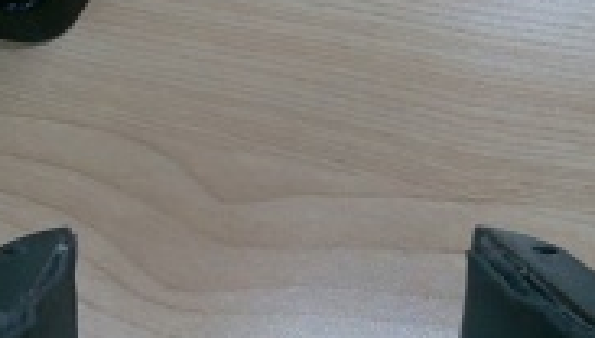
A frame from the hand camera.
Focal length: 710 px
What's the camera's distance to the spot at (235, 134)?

181 millimeters.

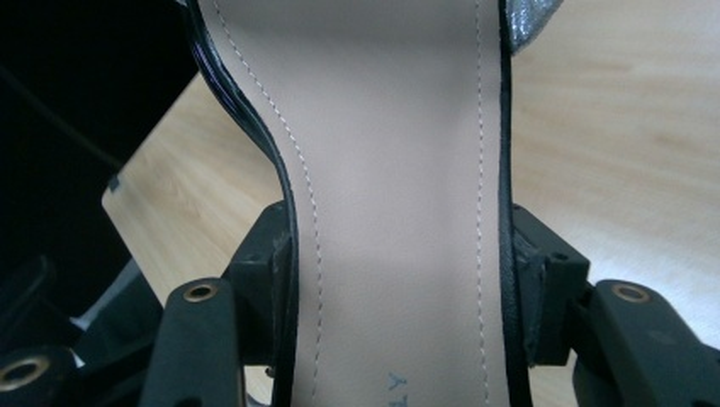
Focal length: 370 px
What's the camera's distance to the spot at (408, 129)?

85 millimeters.

